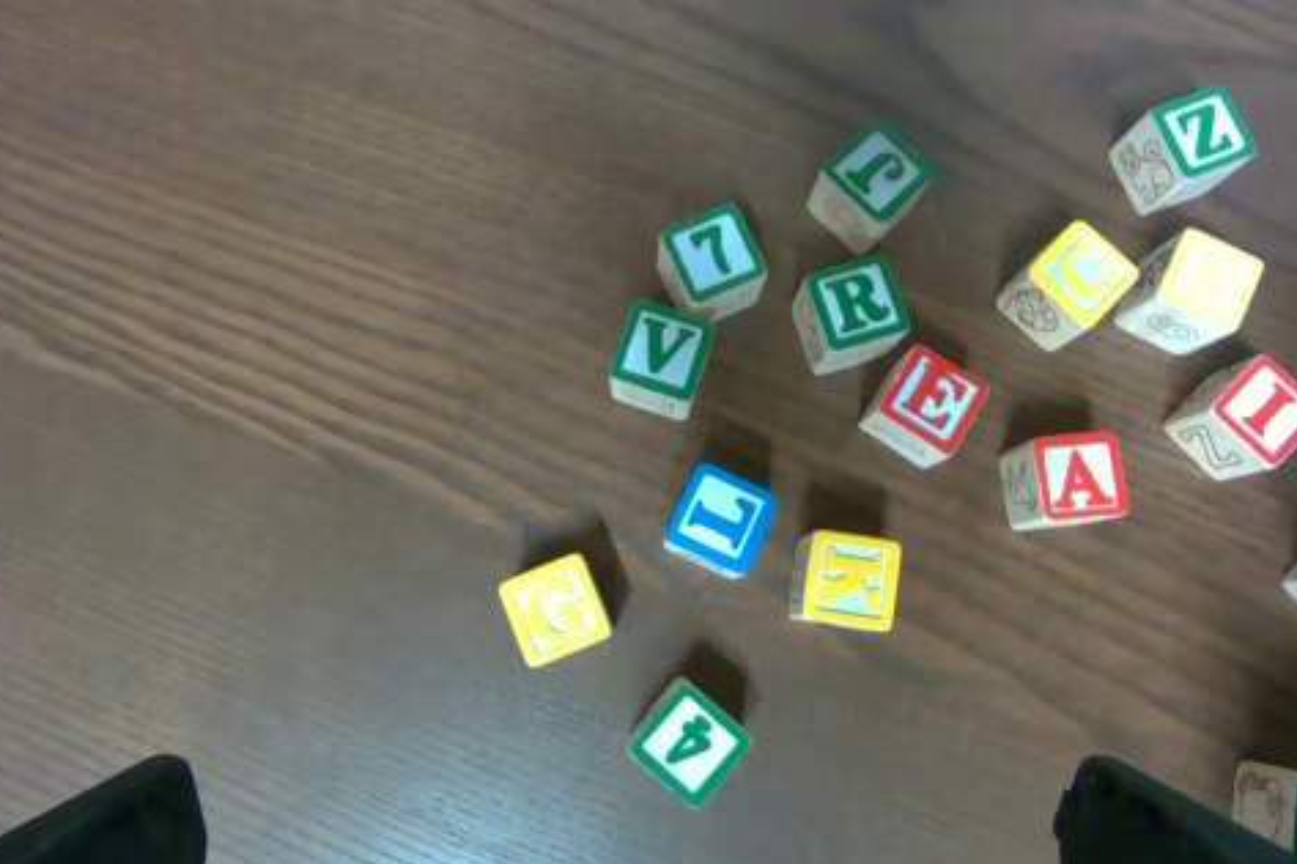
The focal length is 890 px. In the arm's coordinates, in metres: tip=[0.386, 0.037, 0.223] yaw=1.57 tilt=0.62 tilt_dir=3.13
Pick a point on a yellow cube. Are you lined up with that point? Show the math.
Yellow cube: at (552, 604)
Where the gripper would land, going straight down: (611, 693)
Offset right in the picture ≈ -0.021 m
Offset up in the picture ≈ 0.030 m
Picture right, in the arm's axes = (cos(yaw), sin(yaw)) = (cos(1.57), sin(1.57)) = (0.001, 1.000)
Picture up, in the arm's axes = (-sin(yaw), cos(yaw)) = (-1.000, 0.001)
Move = offset right × picture right + offset up × picture up = -0.021 × (0.001, 1.000) + 0.030 × (-1.000, 0.001) = (-0.030, -0.021) m
Target = tip + move = (0.386, 0.037) + (-0.030, -0.021) = (0.356, 0.016) m
Distance to move = √((-0.030)² + (-0.021)²) = 0.037 m
Lined up (within 0.02 m)? 0.037 ≥ 0.02, so no
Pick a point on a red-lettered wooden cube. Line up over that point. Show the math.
Red-lettered wooden cube: at (925, 410)
Where the gripper would land, going straight down: (611, 693)
Offset right in the picture ≈ 0.105 m
Offset up in the picture ≈ 0.097 m
Picture right, in the arm's axes = (cos(yaw), sin(yaw)) = (cos(1.57), sin(1.57)) = (0.001, 1.000)
Picture up, in the arm's axes = (-sin(yaw), cos(yaw)) = (-1.000, 0.001)
Move = offset right × picture right + offset up × picture up = 0.105 × (0.001, 1.000) + 0.097 × (-1.000, 0.001) = (-0.097, 0.105) m
Target = tip + move = (0.386, 0.037) + (-0.097, 0.105) = (0.289, 0.142) m
Distance to move = √((-0.097)² + 0.105²) = 0.143 m
Already lined up (within 0.02 m)? 0.143 ≥ 0.02, so no
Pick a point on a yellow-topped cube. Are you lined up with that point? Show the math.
Yellow-topped cube: at (1185, 303)
Where the gripper would land, going straight down: (611, 693)
Offset right in the picture ≈ 0.198 m
Offset up in the picture ≈ 0.137 m
Picture right, in the arm's axes = (cos(yaw), sin(yaw)) = (cos(1.57), sin(1.57)) = (0.001, 1.000)
Picture up, in the arm's axes = (-sin(yaw), cos(yaw)) = (-1.000, 0.001)
Move = offset right × picture right + offset up × picture up = 0.198 × (0.001, 1.000) + 0.137 × (-1.000, 0.001) = (-0.137, 0.198) m
Target = tip + move = (0.386, 0.037) + (-0.137, 0.198) = (0.249, 0.235) m
Distance to move = √((-0.137)² + 0.198²) = 0.241 m
Lined up (within 0.02 m)? 0.241 ≥ 0.02, so no
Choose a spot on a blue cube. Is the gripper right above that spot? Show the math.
Blue cube: at (722, 519)
Where the gripper would land, going straight down: (611, 693)
Offset right in the picture ≈ 0.036 m
Offset up in the picture ≈ 0.059 m
Picture right, in the arm's axes = (cos(yaw), sin(yaw)) = (cos(1.57), sin(1.57)) = (0.001, 1.000)
Picture up, in the arm's axes = (-sin(yaw), cos(yaw)) = (-1.000, 0.001)
Move = offset right × picture right + offset up × picture up = 0.036 × (0.001, 1.000) + 0.059 × (-1.000, 0.001) = (-0.059, 0.036) m
Target = tip + move = (0.386, 0.037) + (-0.059, 0.036) = (0.327, 0.073) m
Distance to move = √((-0.059)² + 0.036²) = 0.069 m
Lined up (within 0.02 m)? 0.069 ≥ 0.02, so no
